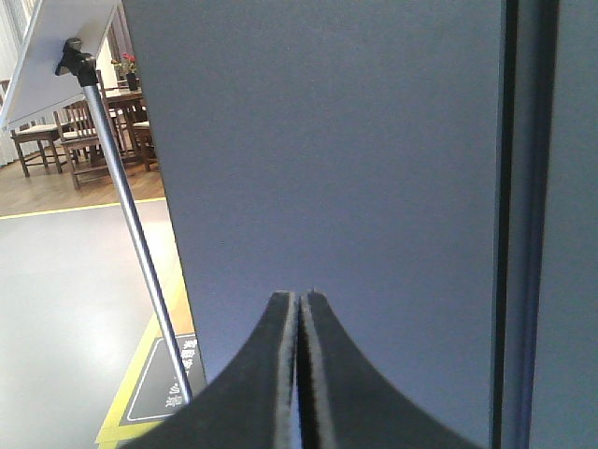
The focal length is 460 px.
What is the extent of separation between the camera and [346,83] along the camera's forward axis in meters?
0.47

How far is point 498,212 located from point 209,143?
0.33 meters

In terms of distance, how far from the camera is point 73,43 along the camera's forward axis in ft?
2.35

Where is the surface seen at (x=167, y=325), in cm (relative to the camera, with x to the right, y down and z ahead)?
(-27.6, 24.5, 98.4)

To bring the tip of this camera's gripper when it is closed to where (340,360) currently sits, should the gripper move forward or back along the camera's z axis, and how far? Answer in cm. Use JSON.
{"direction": "back", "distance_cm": 3.7}

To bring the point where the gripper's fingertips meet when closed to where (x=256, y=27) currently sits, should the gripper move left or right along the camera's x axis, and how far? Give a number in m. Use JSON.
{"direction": "left", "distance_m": 0.040}

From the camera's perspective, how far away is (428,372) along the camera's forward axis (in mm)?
602

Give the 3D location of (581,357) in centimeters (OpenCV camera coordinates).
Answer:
(36.1, 18.8, 59.3)

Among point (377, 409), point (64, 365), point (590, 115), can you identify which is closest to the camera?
point (377, 409)

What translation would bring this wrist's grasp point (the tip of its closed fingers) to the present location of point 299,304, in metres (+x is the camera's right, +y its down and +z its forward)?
(0.000, -0.008, -0.012)

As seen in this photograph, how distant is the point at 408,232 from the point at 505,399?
301mm

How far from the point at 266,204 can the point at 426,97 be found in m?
0.20

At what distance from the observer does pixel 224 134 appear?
481mm

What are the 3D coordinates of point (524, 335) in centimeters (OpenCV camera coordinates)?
(29.4, 16.2, 60.4)

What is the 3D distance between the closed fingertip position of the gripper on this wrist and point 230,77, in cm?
38.4

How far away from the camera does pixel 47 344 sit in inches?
77.06

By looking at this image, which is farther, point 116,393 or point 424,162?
point 116,393

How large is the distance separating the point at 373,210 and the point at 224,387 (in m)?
0.46

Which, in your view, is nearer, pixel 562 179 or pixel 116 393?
pixel 562 179

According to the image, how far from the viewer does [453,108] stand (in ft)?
1.58

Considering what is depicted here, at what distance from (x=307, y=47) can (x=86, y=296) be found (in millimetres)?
2238

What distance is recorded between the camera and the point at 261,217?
516mm

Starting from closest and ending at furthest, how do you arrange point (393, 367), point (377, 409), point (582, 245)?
point (377, 409)
point (582, 245)
point (393, 367)

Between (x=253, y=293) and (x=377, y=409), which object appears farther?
(x=253, y=293)

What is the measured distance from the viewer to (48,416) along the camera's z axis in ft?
5.05

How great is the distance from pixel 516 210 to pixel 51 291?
8.128 feet

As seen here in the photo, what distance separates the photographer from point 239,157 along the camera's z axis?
0.49 meters
